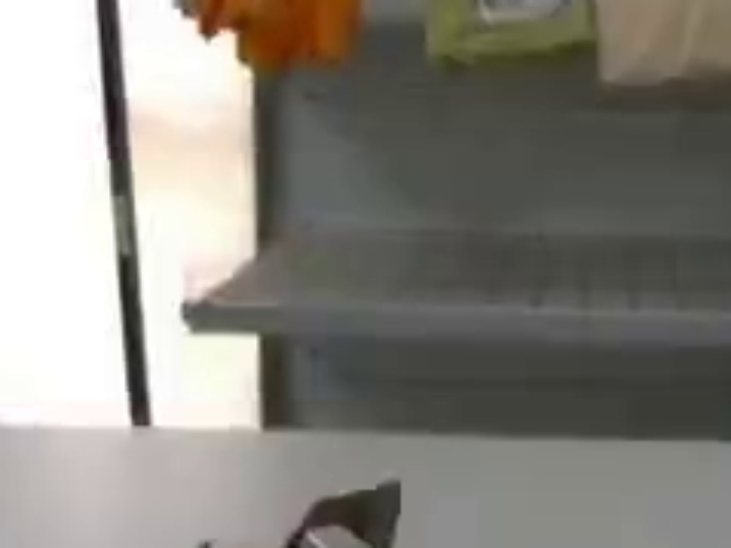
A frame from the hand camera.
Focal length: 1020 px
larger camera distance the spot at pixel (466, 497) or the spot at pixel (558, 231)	spot at pixel (558, 231)
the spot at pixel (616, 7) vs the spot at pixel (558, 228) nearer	spot at pixel (616, 7)
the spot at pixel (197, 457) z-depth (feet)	2.1
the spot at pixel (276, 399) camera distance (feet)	5.4
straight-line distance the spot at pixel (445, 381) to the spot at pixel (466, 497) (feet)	3.4
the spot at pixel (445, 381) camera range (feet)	5.2
